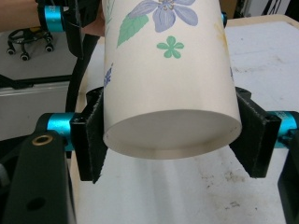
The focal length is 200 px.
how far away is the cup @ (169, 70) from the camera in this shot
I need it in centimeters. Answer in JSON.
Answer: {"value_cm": 6.2}
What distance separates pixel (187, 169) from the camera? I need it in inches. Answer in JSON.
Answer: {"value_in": 9.4}
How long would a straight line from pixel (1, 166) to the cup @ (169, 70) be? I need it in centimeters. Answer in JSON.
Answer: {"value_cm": 6.3}
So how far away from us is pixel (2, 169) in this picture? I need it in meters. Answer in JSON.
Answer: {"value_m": 0.066}
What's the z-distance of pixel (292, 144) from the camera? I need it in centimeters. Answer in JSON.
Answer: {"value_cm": 7.0}
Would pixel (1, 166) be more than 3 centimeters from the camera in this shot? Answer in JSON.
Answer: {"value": true}
